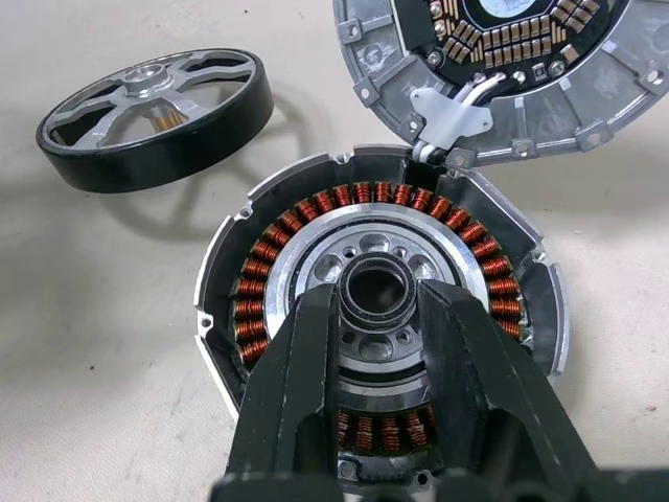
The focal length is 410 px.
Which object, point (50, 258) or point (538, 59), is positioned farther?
point (50, 258)

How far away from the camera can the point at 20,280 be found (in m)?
0.14

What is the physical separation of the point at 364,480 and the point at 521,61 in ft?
0.36

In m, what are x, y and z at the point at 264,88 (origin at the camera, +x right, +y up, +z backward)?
(-0.022, 0.056, -0.141)

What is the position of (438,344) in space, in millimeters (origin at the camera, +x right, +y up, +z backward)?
(22, -19, -83)

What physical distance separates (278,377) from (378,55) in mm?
93

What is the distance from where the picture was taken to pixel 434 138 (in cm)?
11.6

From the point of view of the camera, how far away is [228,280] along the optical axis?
0.12 metres

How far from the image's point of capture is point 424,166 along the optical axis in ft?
0.40

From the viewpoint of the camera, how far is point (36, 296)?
0.459 ft

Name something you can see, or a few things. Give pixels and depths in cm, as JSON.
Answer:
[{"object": "motor housing", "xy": [262, 303], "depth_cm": 10.9}]

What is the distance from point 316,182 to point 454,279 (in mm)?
50

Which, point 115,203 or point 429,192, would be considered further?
point 115,203

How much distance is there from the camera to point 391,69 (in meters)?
0.12

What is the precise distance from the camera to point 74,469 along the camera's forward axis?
11.3 centimetres

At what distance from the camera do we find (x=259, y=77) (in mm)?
139

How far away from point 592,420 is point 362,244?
0.08 meters
